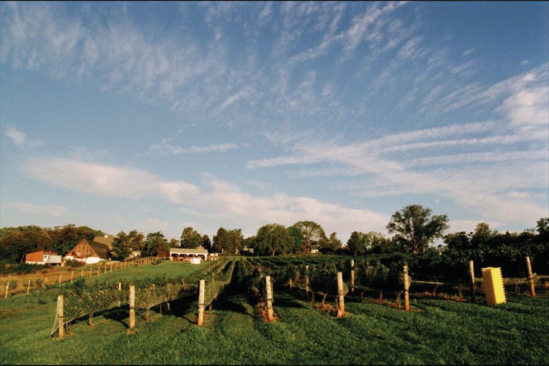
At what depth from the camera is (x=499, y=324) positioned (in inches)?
524

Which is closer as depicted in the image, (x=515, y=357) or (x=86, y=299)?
(x=515, y=357)

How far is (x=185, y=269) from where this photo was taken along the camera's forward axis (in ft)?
212

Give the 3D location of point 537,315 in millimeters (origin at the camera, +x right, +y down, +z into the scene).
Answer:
(12617, 6360, 14320)

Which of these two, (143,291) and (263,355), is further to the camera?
(143,291)

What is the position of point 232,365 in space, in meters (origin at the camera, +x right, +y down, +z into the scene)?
(-1.41, 6.14, 10.08)

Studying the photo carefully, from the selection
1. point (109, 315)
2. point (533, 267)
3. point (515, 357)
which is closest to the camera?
point (515, 357)

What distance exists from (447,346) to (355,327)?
401cm

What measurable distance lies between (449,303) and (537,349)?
7.82 meters

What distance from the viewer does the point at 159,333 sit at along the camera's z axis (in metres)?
14.3

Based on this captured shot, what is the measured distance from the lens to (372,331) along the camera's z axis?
13.4 metres

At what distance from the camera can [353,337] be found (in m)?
12.7

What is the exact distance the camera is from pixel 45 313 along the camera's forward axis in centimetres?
2481

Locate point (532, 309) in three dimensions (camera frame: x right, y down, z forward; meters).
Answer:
(13.20, 6.47, 15.27)

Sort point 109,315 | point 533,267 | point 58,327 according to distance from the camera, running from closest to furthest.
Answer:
point 58,327 < point 109,315 < point 533,267

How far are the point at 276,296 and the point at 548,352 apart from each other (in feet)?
60.5

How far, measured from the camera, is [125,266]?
216 feet

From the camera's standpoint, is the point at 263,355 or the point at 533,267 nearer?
the point at 263,355

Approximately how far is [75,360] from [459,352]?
13.9 m

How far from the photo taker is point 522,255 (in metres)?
24.3

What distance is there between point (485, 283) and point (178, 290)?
20509 mm

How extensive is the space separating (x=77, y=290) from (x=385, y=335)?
17.5 meters

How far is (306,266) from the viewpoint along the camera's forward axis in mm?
26875
